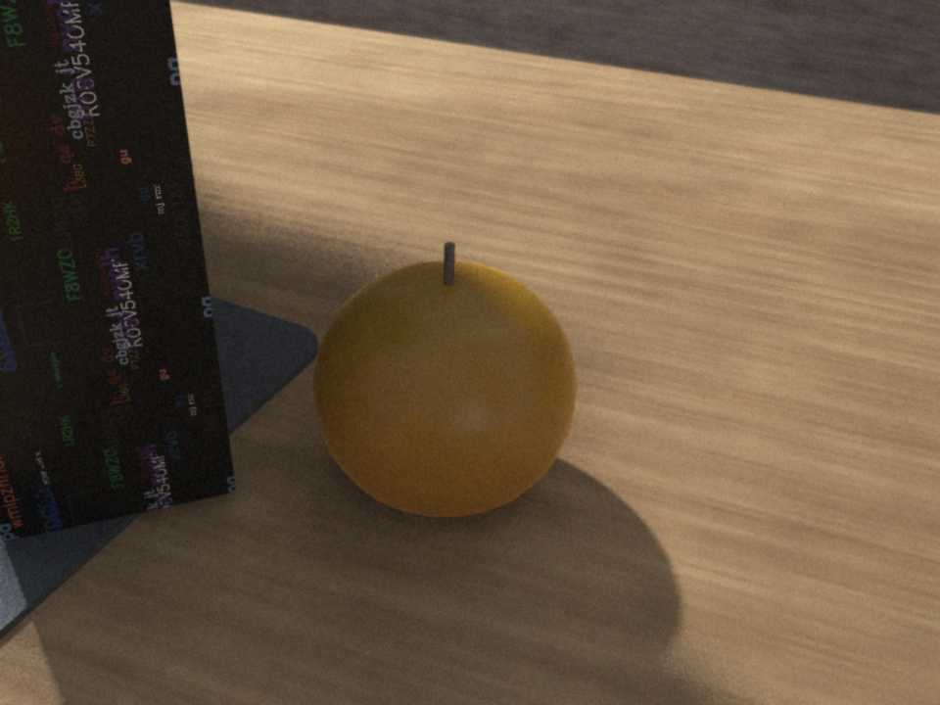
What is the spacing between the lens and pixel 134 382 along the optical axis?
21.9 cm

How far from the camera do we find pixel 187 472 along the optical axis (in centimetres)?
23.9

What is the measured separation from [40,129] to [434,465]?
105 millimetres

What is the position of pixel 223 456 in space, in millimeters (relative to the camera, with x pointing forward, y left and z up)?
(240, 61, -26)

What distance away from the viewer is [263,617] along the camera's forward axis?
219 mm

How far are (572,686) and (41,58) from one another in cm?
16.4

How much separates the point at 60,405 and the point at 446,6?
263.0 cm

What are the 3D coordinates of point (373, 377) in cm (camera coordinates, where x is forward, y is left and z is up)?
(21.4, 2.1, -0.6)

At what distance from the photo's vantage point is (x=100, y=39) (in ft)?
0.582

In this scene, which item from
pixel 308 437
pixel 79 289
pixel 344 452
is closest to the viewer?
pixel 79 289

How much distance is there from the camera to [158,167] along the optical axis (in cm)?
19.4

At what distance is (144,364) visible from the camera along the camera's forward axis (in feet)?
0.715

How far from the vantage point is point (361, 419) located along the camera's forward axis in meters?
0.216

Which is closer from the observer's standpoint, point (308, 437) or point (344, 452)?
point (344, 452)

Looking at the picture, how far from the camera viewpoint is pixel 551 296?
0.340 metres

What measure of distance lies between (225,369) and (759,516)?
160 mm

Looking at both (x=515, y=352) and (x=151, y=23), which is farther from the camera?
(x=515, y=352)

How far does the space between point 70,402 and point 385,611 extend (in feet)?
0.281

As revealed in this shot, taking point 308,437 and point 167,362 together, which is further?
point 308,437

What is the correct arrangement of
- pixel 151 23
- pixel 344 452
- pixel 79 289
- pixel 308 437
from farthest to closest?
pixel 308 437 → pixel 344 452 → pixel 79 289 → pixel 151 23

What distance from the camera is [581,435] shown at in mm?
277

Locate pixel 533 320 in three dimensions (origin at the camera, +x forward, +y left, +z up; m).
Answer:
(0.224, -0.015, 0.007)

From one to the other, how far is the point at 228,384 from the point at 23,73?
4.98 inches
